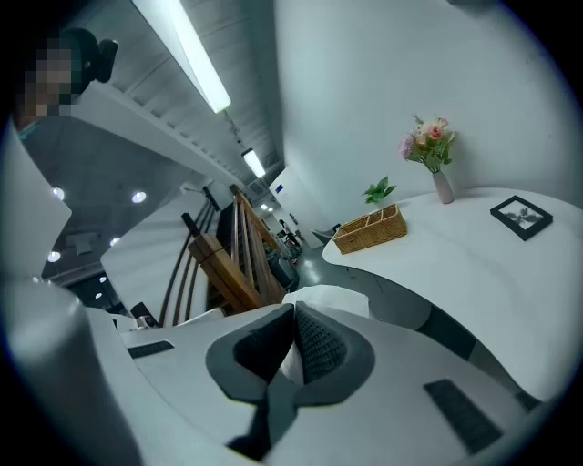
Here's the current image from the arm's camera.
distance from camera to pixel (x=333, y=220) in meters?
2.64
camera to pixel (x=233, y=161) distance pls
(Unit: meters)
2.51
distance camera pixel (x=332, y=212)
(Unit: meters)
2.36
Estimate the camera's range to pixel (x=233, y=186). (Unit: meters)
2.91
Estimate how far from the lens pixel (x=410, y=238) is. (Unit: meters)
0.41
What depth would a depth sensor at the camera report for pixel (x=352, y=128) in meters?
0.76
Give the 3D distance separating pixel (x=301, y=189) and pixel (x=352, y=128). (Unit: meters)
2.37
